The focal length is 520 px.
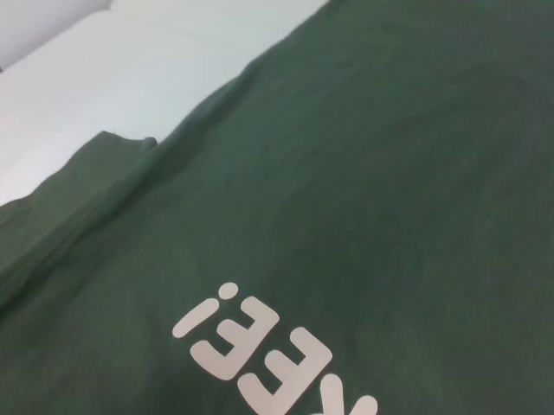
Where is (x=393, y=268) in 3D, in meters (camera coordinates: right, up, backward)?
(0.072, -0.038, -0.339)

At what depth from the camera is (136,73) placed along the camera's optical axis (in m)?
0.595

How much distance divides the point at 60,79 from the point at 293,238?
41.2 cm

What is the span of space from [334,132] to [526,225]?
17.1 cm

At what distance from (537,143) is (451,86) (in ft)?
0.309

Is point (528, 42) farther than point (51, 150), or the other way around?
point (51, 150)

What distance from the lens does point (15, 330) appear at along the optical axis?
380 millimetres

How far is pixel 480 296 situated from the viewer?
31.1cm

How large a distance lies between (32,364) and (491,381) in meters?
0.290

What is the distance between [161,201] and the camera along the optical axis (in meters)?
0.436

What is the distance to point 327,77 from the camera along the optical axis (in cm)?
49.5

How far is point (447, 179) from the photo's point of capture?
37.7cm

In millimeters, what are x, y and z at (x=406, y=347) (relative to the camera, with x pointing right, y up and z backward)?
(71, -79, -301)

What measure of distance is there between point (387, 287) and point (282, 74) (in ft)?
0.885

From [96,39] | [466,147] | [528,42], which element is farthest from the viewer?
[96,39]

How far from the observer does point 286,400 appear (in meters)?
0.298

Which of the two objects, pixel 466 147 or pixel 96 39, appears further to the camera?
pixel 96 39

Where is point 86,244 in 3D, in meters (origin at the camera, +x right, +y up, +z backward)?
(-0.156, -0.028, -0.422)

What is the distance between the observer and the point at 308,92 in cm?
48.8

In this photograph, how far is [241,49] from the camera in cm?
56.9

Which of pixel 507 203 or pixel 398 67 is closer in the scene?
pixel 507 203

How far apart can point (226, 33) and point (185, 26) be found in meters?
0.068

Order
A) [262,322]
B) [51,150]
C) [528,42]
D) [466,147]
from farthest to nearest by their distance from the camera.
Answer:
[51,150] → [528,42] → [466,147] → [262,322]
